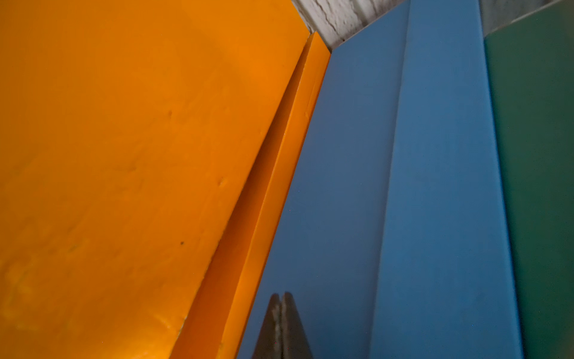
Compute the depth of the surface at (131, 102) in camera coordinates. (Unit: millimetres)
Estimated at 97 mm.
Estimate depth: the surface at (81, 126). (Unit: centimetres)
Roughly 8.5 cm from the viewpoint.
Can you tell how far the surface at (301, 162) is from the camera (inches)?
It's roughly 6.6 in from the lens.
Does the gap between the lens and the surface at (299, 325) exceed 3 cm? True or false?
True
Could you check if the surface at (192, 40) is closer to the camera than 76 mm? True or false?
False
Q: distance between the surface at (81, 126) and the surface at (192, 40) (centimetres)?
It's about 7.5 cm.
